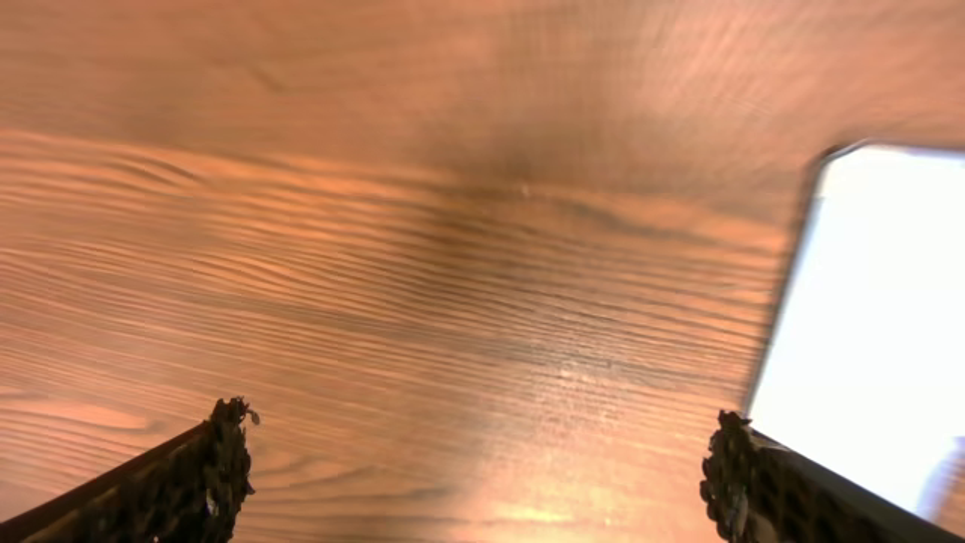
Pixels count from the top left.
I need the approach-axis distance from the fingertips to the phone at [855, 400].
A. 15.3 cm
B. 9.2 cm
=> B. 9.2 cm
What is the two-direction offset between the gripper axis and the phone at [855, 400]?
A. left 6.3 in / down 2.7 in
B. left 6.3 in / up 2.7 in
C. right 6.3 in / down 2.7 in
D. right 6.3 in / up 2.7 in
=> C. right 6.3 in / down 2.7 in
